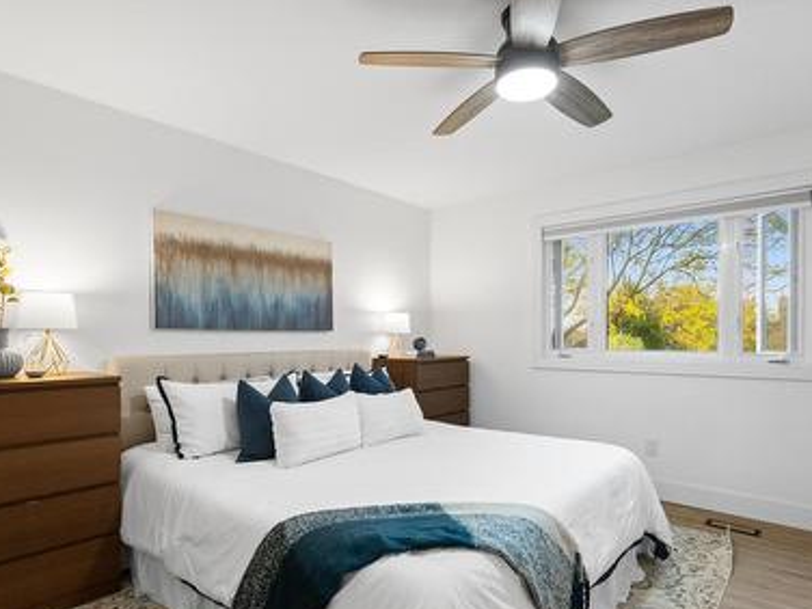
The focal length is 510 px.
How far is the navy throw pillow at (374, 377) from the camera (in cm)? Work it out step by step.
Opposite edges: (349, 378), (393, 386)
True span ≈ 28.7 cm
Span in pixels = sqrt((393 - 349)^2 + (386 - 378)^2) = 45 px
Distance = focal length * true span / span in pixels = 510 * 28.7 / 45 = 325.3 cm
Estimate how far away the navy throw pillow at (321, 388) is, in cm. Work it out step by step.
Opposite edges: (298, 386), (348, 384)
True span ≈ 27.7 cm
Span in pixels = sqrt((348 - 298)^2 + (386 - 384)^2) = 50 px
Distance = focal length * true span / span in pixels = 510 * 27.7 / 50 = 282.5 cm
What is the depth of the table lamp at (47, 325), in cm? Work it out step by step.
Opposite edges: (42, 290), (42, 376)
True span ≈ 37.9 cm
Span in pixels = 376 - 290 = 86 px
Distance = focal length * true span / span in pixels = 510 * 37.9 / 86 = 224.8 cm
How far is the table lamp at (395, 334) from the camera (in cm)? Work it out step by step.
Opposite edges: (396, 311), (399, 356)
True span ≈ 37.1 cm
Span in pixels = sqrt((399 - 396)^2 + (356 - 311)^2) = 45 px
Distance = focal length * true span / span in pixels = 510 * 37.1 / 45 = 420.5 cm
